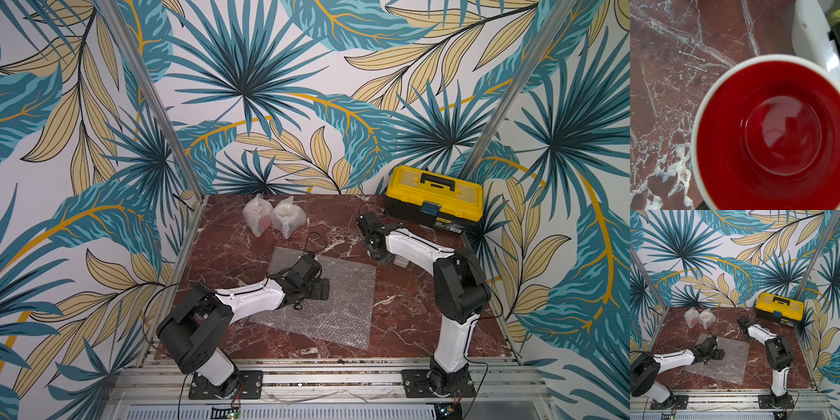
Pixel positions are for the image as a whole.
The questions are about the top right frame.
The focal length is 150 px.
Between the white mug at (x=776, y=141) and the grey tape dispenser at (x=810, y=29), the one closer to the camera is the grey tape dispenser.
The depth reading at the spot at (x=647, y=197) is 20 centimeters.
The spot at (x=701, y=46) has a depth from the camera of 19 centimeters.
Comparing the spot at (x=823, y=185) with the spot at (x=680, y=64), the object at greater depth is the spot at (x=680, y=64).
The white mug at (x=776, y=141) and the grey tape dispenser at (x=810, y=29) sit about 9 centimeters from each other.
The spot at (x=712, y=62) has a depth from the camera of 18 centimeters.
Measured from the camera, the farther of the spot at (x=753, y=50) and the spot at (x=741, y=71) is the spot at (x=753, y=50).
